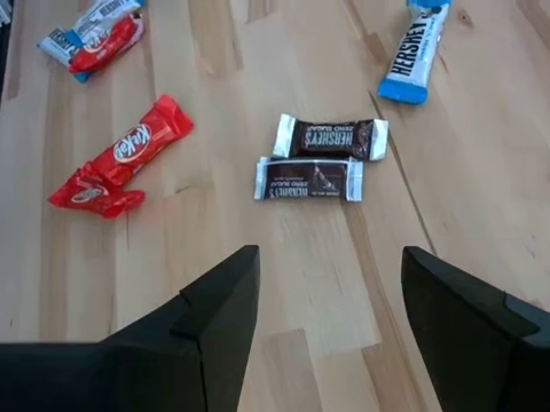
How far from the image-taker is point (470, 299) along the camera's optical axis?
0.072 metres

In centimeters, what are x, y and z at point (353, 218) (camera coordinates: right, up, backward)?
(5.1, -0.8, -24.1)

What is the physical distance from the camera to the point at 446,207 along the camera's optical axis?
0.727 ft

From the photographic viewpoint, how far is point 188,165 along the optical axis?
0.302 metres

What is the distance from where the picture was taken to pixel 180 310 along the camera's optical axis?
6.9 cm

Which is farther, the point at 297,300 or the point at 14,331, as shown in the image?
the point at 14,331

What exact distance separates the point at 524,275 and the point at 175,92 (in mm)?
299

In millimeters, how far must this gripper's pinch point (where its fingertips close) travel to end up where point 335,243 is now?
133

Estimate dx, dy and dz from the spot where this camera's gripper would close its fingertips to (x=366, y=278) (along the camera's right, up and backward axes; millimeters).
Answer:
(37, -27, -117)

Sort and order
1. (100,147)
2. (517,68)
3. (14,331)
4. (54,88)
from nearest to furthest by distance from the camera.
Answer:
(517,68)
(14,331)
(100,147)
(54,88)

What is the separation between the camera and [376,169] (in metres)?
0.246

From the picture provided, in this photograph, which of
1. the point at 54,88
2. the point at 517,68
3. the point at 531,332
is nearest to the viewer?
the point at 531,332

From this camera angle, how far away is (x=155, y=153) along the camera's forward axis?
31.0 centimetres

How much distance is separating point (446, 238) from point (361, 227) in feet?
0.169

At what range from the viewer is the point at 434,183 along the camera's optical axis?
0.752 ft

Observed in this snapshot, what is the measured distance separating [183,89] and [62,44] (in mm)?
166

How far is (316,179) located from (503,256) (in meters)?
0.121

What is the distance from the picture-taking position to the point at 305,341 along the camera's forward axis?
0.225 m

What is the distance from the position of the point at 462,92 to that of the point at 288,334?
197 millimetres

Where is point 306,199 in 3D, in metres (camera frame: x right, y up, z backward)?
(0.022, 0.004, -0.256)

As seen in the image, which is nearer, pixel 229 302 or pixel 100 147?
pixel 229 302

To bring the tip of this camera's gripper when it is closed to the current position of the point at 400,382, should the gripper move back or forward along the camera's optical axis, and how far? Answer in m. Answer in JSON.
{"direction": "forward", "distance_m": 0.092}

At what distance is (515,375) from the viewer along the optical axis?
58 millimetres

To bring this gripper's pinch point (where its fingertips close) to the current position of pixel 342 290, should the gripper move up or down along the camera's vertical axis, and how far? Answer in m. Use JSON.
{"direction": "down", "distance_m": 0.034}

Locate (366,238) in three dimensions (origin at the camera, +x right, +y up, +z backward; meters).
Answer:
(0.058, -0.021, -0.233)

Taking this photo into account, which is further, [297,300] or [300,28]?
[300,28]

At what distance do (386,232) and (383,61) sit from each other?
133 millimetres
